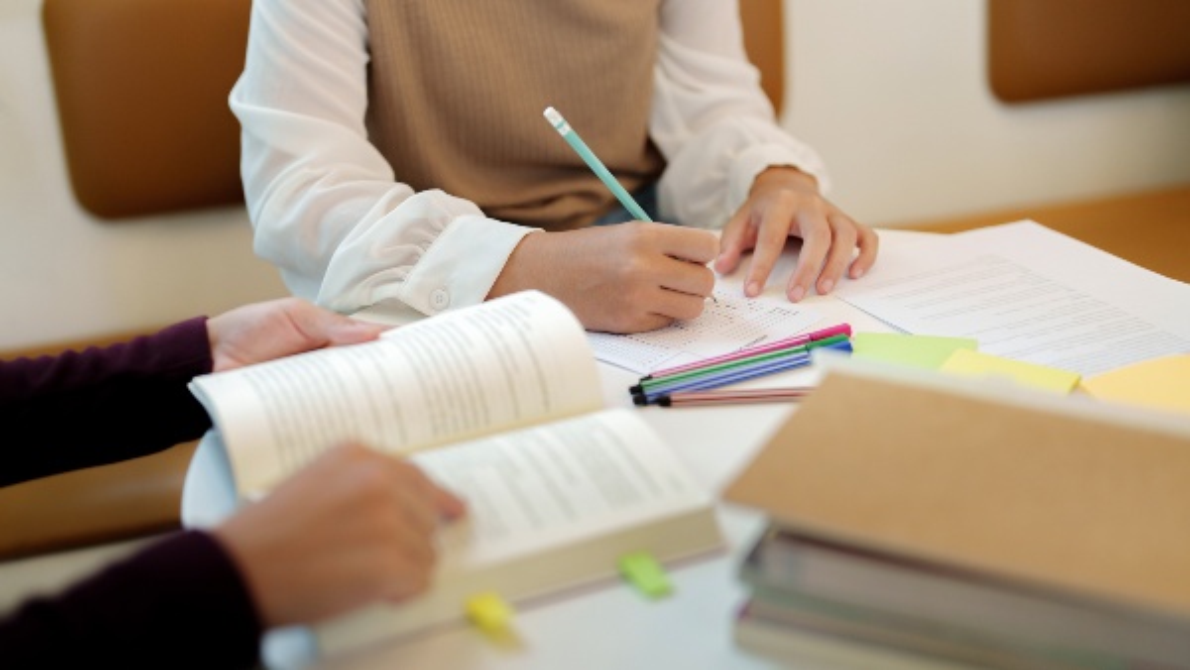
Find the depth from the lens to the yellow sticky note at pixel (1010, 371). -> Approx. 1.0 metres
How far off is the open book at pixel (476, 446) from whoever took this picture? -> Approx. 0.9 metres
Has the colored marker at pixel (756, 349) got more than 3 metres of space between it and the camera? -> No
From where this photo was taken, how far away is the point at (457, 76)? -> Approx. 1.4 metres
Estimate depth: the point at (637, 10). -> Approx. 1.5 metres
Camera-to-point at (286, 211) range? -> Approx. 1.3 metres
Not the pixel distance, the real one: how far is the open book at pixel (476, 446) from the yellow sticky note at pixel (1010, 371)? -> Approx. 0.3 metres
